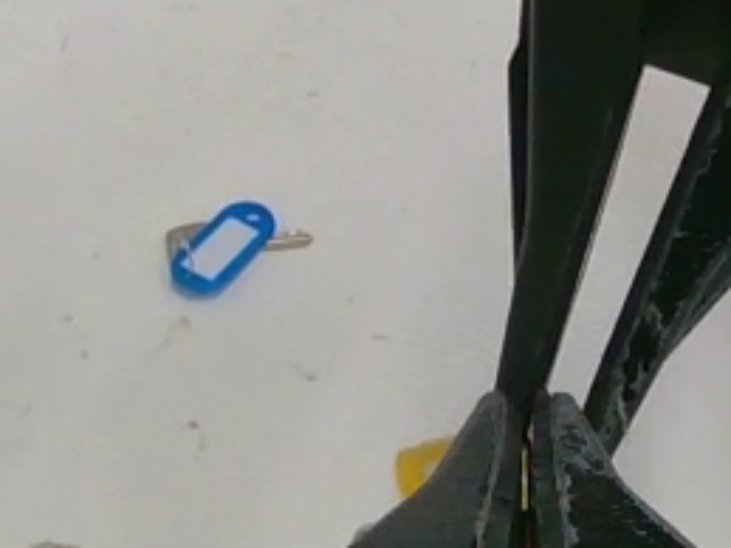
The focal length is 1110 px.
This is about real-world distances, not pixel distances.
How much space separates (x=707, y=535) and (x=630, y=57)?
27.0cm

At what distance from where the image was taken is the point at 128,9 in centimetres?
50.7

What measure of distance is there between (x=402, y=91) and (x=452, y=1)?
6.7cm

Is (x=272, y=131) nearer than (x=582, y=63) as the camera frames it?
No

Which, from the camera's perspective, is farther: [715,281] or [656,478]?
[656,478]

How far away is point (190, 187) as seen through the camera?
1.466 feet

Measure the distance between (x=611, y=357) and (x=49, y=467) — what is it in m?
0.27

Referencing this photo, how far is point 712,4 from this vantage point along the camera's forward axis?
0.13 m

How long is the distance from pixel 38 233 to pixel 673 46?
0.34m

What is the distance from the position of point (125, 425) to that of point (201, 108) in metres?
0.15

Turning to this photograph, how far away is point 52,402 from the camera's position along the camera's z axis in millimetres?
388

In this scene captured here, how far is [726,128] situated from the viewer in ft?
0.43

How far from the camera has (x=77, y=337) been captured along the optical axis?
15.91 inches

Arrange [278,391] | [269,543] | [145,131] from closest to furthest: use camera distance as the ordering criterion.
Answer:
[269,543], [278,391], [145,131]

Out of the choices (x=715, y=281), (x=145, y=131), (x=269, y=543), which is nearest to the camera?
(x=715, y=281)

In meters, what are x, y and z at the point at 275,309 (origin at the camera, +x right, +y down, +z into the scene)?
(-0.032, 0.013, 0.414)

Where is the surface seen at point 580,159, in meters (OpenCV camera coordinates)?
(0.028, -0.015, 0.140)

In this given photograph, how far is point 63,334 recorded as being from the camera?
40.4cm

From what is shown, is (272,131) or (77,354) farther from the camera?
(272,131)

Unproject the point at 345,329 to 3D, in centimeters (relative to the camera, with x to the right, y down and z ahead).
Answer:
(-0.6, 2.0, 41.0)

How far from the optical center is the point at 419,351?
0.41m

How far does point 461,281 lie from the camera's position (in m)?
0.42
